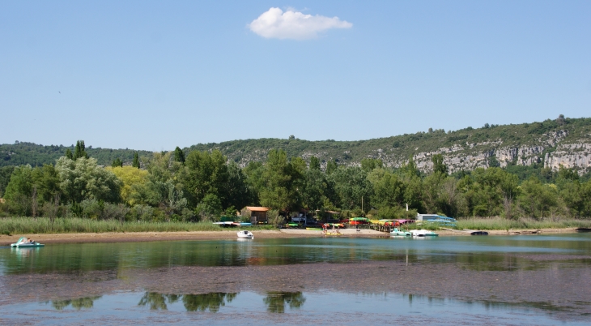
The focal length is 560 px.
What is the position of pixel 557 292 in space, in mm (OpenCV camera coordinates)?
(14556, 7177, 31312)

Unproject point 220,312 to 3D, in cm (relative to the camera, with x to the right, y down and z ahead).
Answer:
(-338, 674, 2542)

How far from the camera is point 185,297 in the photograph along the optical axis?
29.3 metres

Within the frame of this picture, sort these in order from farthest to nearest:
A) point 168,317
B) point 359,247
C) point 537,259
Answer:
point 359,247, point 537,259, point 168,317

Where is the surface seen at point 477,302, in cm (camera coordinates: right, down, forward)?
(904, 694, 2802)

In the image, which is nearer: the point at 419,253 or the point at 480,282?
the point at 480,282

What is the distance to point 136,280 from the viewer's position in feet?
116

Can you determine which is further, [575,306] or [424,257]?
[424,257]

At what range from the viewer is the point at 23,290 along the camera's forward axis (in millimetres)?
30703

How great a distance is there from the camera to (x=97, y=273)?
38156 millimetres

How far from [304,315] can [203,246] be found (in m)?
42.7

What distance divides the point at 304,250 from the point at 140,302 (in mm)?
33807

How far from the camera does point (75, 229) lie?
7456cm

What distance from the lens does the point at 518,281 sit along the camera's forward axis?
35.5 m

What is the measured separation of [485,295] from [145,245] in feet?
150

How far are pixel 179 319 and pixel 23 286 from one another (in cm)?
1336

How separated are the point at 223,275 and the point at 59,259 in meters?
17.5

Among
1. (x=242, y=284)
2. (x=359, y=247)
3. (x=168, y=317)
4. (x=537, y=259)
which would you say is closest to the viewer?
(x=168, y=317)

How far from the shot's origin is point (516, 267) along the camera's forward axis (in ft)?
145

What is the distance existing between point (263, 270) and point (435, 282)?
1266 cm

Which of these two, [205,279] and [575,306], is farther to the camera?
[205,279]

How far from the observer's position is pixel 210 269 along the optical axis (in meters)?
41.3

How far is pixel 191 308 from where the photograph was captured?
26.4 metres
